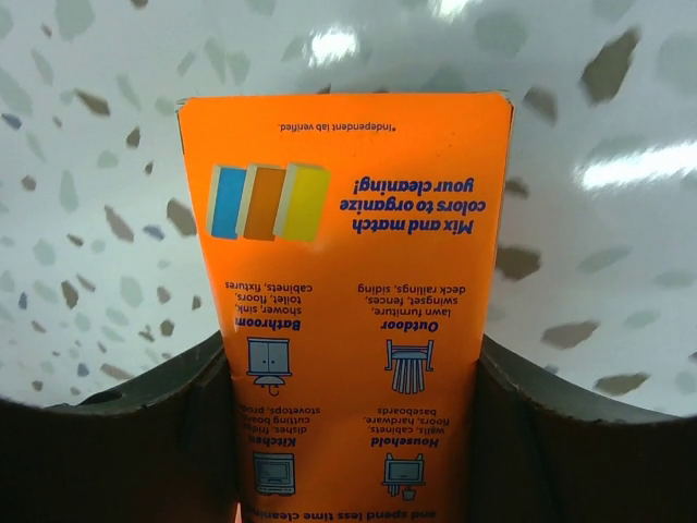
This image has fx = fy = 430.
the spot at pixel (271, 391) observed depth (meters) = 0.102
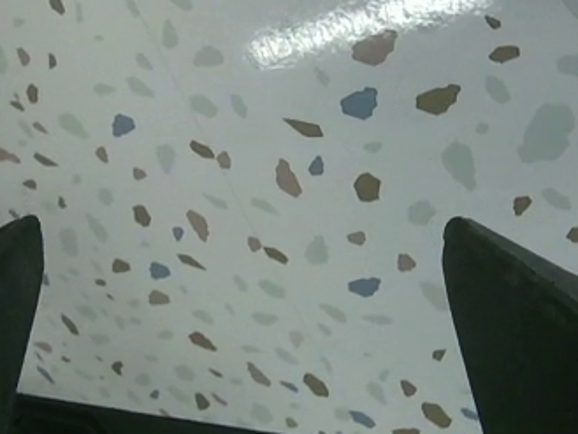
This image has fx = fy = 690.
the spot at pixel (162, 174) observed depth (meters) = 0.358
